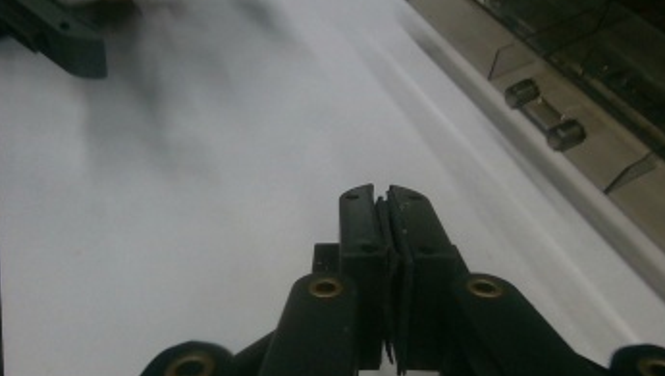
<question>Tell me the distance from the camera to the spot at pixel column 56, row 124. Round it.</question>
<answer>22 centimeters.</answer>
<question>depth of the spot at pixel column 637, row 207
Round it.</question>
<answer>15 centimeters.</answer>
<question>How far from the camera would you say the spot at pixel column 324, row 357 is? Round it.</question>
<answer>6 centimeters.</answer>
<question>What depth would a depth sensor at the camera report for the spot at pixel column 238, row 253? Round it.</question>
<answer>18 centimeters.</answer>
